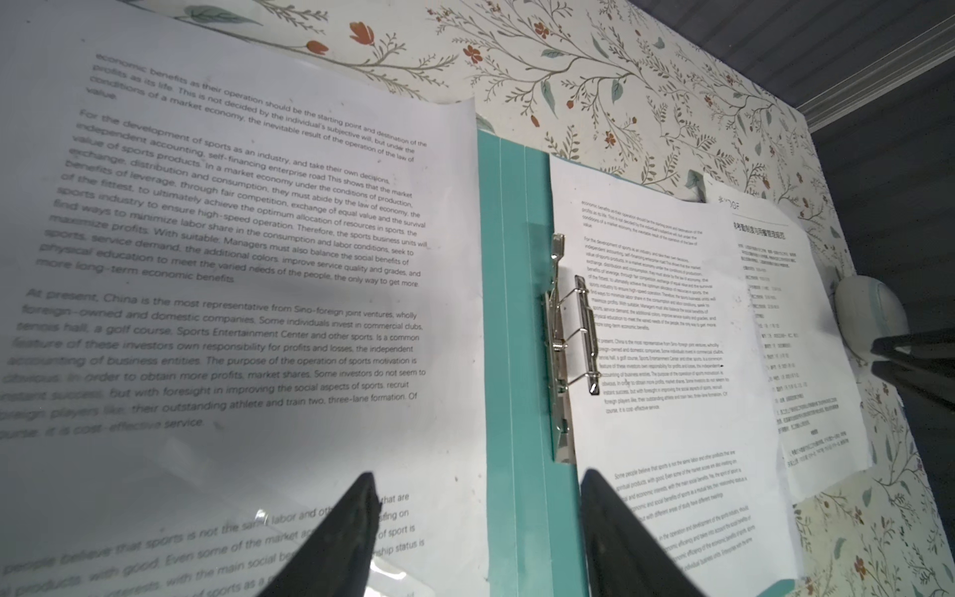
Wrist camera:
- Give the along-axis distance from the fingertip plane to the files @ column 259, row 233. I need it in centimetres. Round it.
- about 9cm
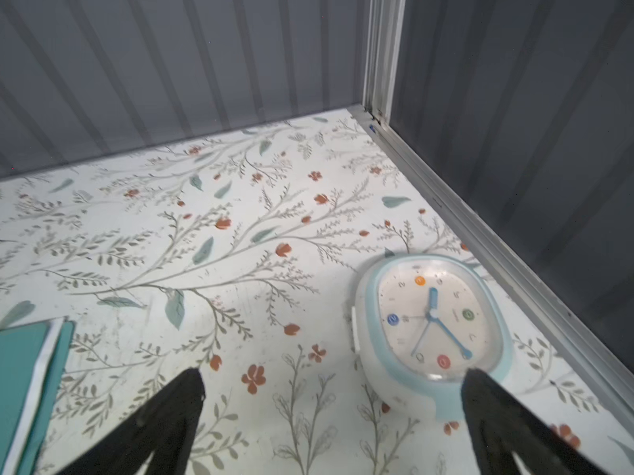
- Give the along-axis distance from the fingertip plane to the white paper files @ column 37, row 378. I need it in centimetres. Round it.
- about 6cm
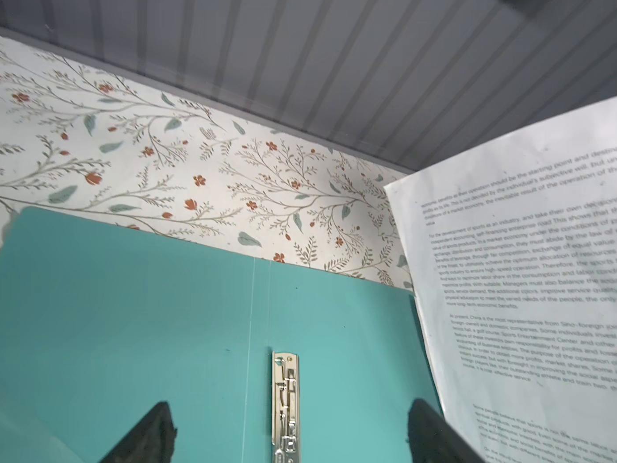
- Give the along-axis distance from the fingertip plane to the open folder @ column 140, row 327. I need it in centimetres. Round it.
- about 16cm
